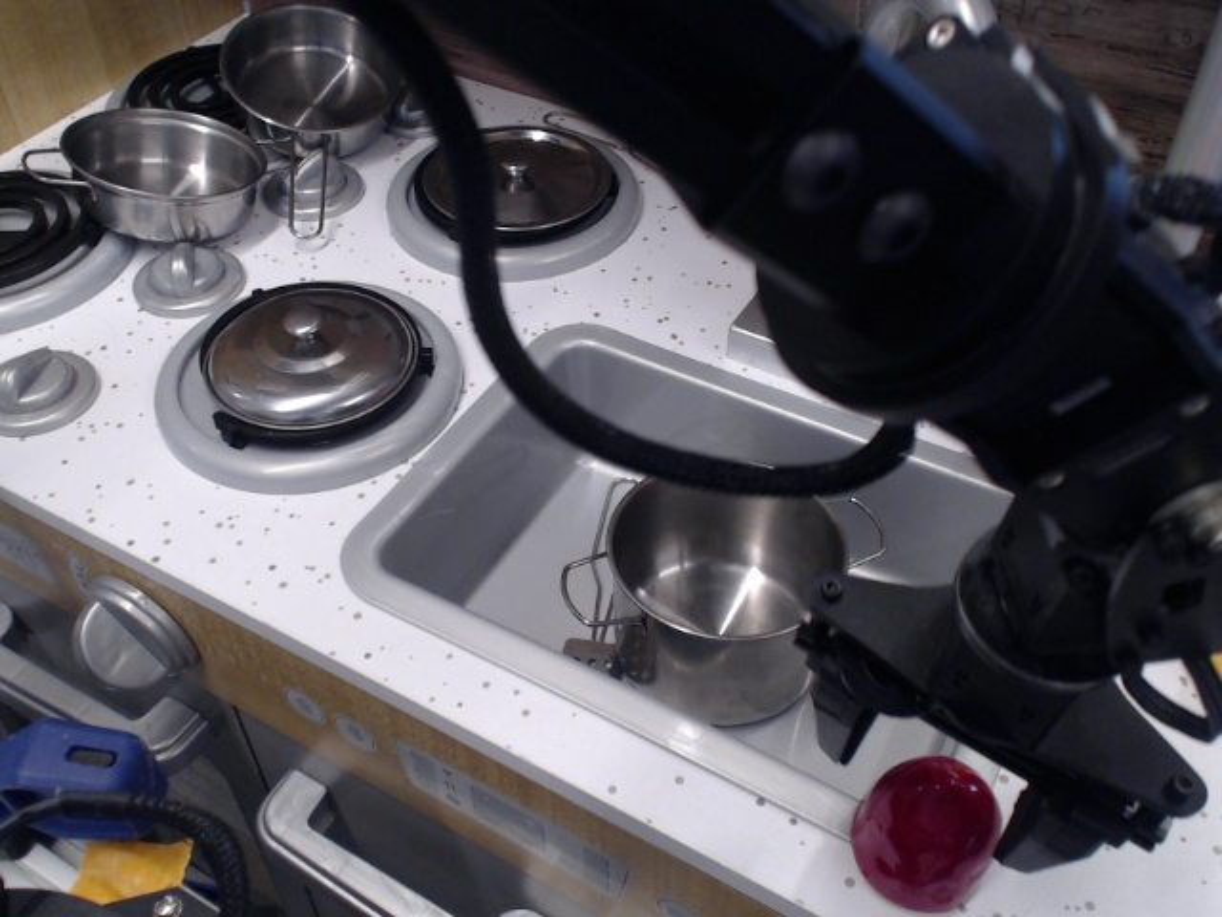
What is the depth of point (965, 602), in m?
0.250
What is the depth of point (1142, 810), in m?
0.284
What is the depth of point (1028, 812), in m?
0.317
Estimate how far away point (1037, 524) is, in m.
0.230
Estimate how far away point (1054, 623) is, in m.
0.230
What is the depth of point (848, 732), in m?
0.318
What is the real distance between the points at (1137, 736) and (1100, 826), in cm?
2.4
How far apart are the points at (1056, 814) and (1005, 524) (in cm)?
8.9
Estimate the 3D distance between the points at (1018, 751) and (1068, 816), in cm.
1.9
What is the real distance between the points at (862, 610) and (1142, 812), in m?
0.082
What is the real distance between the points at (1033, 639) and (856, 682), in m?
0.072
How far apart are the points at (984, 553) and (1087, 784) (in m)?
0.073
